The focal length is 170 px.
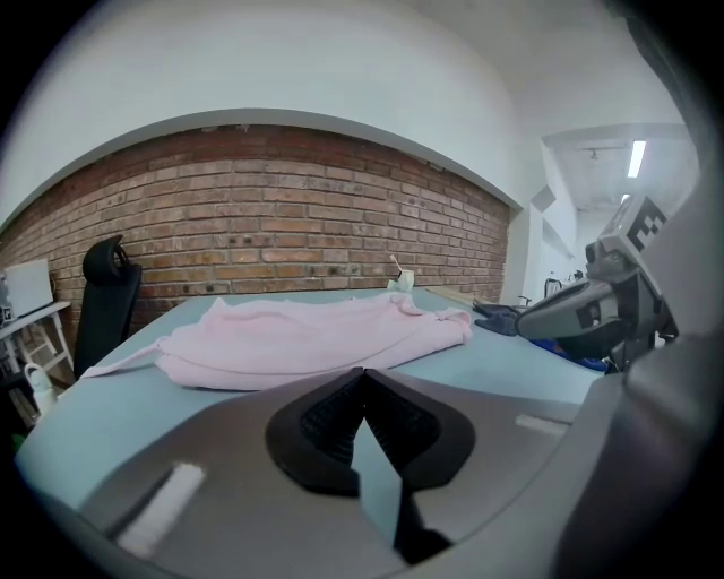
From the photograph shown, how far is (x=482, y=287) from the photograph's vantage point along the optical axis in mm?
1164

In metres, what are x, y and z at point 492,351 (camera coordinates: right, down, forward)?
(0.274, 0.133, 0.291)

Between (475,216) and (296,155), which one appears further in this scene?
(475,216)

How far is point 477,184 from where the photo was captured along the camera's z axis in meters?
0.869

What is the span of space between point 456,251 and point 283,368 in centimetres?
108.6

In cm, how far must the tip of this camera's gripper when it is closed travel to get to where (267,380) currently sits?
17.2

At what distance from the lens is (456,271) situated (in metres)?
1.004

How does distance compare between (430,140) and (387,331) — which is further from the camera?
(430,140)

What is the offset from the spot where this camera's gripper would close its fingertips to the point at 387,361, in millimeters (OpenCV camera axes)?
(34, 65, 147)

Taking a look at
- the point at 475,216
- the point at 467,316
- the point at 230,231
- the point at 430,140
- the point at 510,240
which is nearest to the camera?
the point at 467,316

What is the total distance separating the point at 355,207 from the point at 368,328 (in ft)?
1.804

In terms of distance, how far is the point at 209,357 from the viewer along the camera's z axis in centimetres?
20.5

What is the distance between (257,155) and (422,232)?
0.834 meters

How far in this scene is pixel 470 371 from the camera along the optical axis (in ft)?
0.781

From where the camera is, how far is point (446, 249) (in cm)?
93.2

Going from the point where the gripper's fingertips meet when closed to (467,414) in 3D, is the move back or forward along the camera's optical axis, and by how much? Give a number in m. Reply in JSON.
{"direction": "back", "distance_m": 0.063}

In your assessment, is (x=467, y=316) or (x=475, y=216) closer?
(x=467, y=316)

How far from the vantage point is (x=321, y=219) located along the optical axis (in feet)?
2.142

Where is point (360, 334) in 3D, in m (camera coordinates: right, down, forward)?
(-0.001, 0.094, 0.334)

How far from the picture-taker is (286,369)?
0.221m

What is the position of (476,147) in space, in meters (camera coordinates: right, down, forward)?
(0.675, -0.817, 0.709)

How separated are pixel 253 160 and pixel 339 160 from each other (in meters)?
0.349

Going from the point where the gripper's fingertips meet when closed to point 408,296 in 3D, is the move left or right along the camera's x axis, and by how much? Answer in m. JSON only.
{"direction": "right", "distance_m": 0.129}

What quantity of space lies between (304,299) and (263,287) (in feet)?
0.640

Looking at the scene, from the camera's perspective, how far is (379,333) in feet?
1.120

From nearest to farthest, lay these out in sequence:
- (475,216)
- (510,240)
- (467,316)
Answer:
1. (467,316)
2. (475,216)
3. (510,240)

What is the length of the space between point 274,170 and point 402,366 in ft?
2.505
